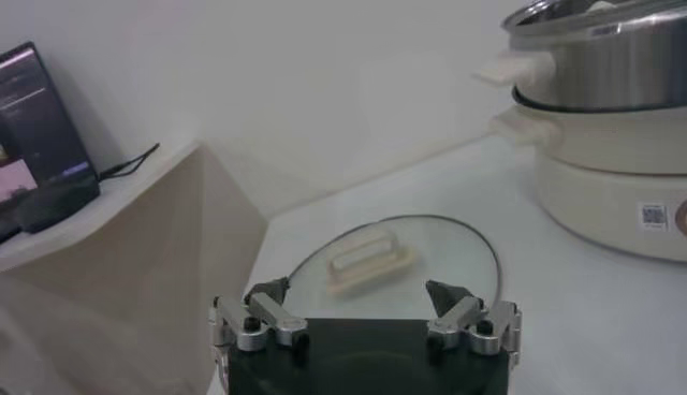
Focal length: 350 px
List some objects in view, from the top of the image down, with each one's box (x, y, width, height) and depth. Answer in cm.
1. white electric cooker: [477, 0, 210, 261], 26.1 cm
2. stainless steel steamer pot: [478, 0, 209, 113], 26.9 cm
3. black monitor: [0, 43, 97, 167], 61.6 cm
4. black cable: [99, 143, 61, 38], 63.5 cm
5. glass pot lid: [283, 215, 218, 104], 39.0 cm

